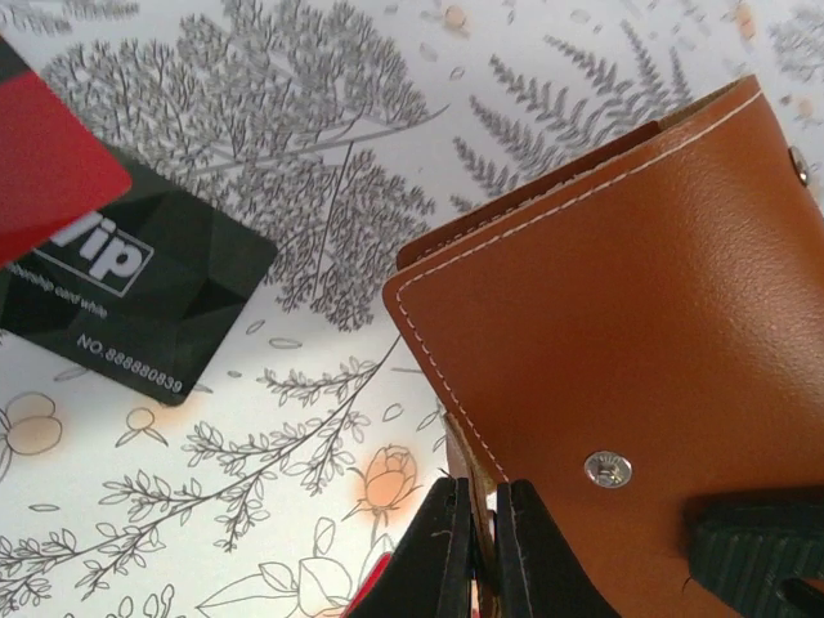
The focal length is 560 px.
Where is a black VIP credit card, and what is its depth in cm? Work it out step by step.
Pixel: (125, 295)
Edges: (66, 357), (170, 182)
Span in the image = √((170 - 66)² + (357 - 182)²) = 204 px
Real span ≈ 5.3 cm
Depth = focal length · real span / span in the image = 560 · 5.3 / 204 = 14.5 cm
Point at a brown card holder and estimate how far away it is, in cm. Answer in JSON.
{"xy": [630, 312], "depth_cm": 9.0}
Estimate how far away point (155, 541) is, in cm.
14.4
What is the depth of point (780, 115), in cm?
27.8
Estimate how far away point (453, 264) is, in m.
0.094
